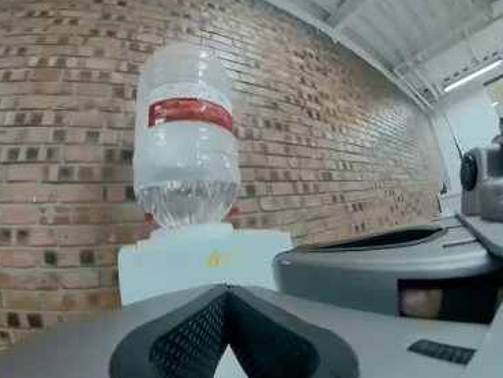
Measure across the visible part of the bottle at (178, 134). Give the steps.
True span ≈ 20.2 cm
Edge pixels: (135, 139), (231, 129)
Apparent span = √((231 - 135)² + (139 - 129)²) = 97 px
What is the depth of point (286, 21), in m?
1.323
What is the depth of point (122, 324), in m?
0.060
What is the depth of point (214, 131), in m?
0.405
